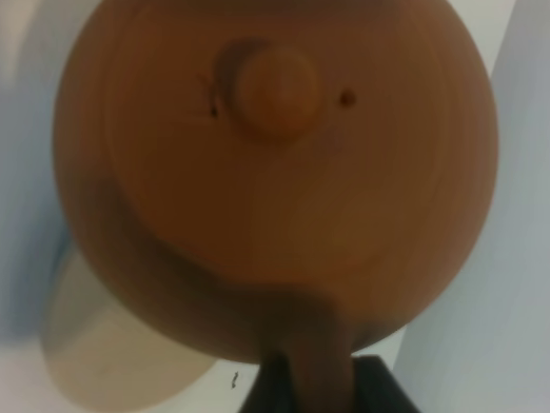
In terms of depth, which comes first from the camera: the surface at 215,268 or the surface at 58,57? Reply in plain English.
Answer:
That's the surface at 215,268.
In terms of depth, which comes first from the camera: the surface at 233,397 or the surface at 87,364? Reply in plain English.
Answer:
That's the surface at 87,364.
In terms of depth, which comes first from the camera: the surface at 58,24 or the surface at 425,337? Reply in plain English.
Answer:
That's the surface at 58,24.
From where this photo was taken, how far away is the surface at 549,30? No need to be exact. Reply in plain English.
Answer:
The camera is 436 millimeters from the surface at 549,30.
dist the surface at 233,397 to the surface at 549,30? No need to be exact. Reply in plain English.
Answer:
Somewhere around 321 millimeters.
